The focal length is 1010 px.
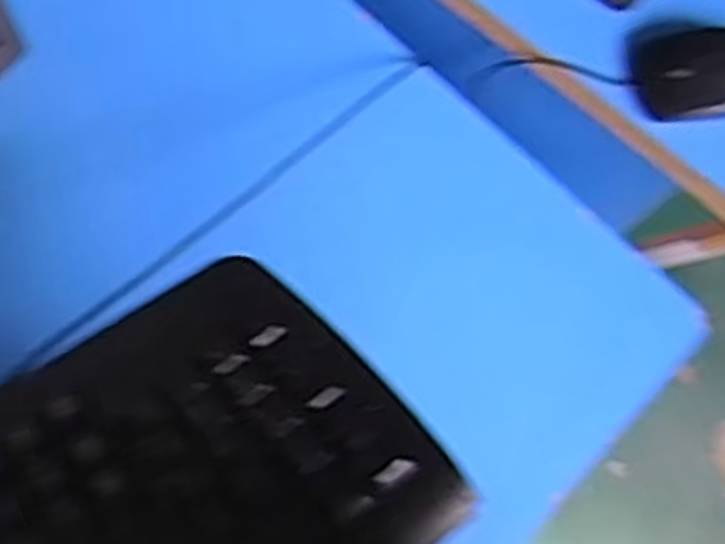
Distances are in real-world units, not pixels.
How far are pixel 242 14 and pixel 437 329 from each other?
256 mm

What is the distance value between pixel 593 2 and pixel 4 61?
0.398 meters

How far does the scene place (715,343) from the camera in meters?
1.534

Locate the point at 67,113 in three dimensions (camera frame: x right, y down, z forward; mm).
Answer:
(-198, -106, 655)

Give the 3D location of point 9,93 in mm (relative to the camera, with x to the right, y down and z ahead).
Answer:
(-236, -119, 646)

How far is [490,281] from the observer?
633 millimetres

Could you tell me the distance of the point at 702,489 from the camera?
4.865ft

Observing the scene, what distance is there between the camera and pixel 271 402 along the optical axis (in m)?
0.389

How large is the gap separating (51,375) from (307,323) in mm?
107

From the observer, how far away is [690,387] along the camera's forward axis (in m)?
1.510

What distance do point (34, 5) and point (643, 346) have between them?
45.7 cm

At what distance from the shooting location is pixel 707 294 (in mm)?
1565

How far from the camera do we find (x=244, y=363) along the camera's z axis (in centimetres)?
40.2

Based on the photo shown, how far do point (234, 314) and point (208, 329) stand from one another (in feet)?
0.040

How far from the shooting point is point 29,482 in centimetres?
37.8

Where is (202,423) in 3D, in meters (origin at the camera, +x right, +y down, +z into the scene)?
(-0.062, 0.057, 0.388)

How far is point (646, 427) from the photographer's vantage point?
4.794 feet
